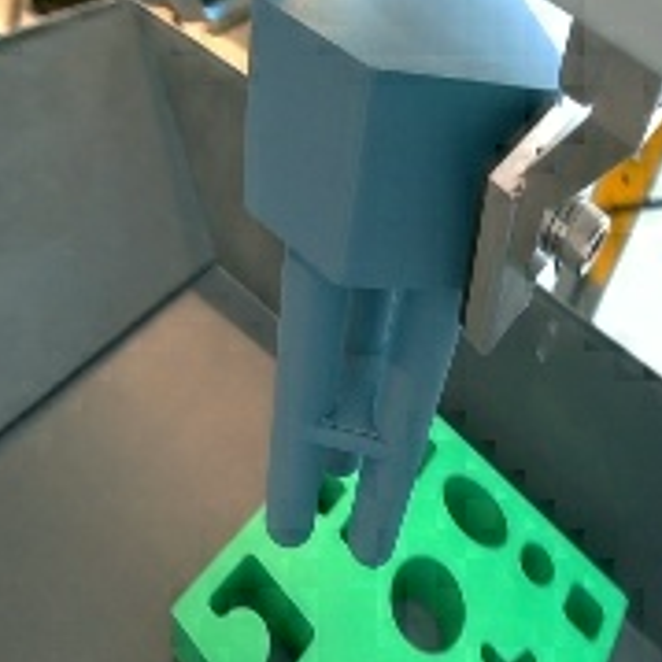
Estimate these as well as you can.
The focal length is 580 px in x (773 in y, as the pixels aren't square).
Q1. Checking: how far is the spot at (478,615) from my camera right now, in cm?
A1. 39.2cm, roughly.

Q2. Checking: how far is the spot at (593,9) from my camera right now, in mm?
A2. Its depth is about 69mm.

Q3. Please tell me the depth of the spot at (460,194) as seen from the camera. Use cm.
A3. That's 12.9cm.

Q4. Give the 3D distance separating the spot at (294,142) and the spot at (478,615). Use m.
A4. About 0.333m apart.

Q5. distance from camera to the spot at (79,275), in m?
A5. Estimated at 0.518m.

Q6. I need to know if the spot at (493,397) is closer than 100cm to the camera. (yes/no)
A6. yes

